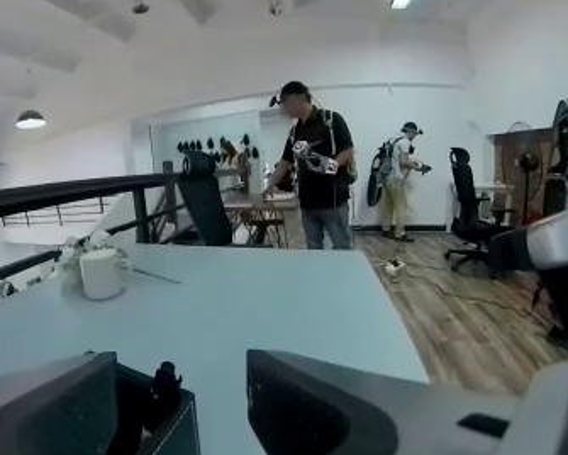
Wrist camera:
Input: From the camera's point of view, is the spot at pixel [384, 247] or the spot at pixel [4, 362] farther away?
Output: Looks like the spot at pixel [384, 247].
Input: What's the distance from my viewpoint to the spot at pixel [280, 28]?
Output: Estimated at 379.7 cm.
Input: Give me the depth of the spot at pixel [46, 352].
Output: It's roughly 25.2 cm from the lens.
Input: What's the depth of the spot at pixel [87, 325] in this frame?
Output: It's 34.0 cm away.
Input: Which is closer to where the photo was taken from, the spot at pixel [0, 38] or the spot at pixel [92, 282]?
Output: The spot at pixel [92, 282] is closest.
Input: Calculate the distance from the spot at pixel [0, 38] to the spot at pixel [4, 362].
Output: roughly 524.1 cm
